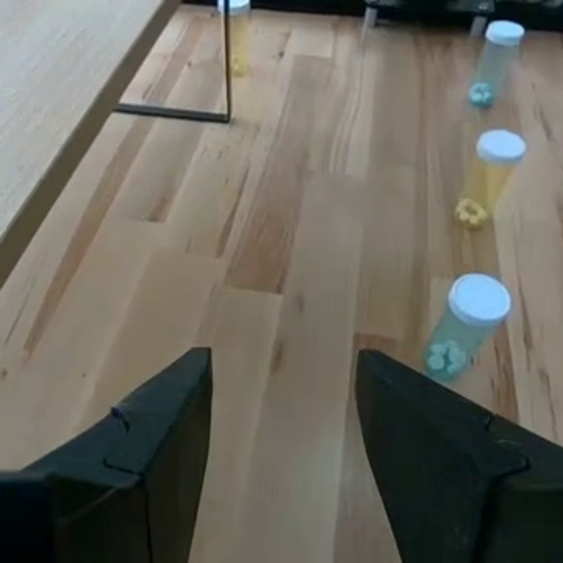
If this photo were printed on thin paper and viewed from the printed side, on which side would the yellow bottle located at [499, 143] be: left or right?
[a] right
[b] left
a
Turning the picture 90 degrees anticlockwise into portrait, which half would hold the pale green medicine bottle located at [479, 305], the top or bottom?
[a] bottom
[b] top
b
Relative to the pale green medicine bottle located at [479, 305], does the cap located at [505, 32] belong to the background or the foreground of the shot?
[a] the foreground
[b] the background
b
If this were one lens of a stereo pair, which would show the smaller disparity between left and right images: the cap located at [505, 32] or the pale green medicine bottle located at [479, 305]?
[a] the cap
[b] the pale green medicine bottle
a
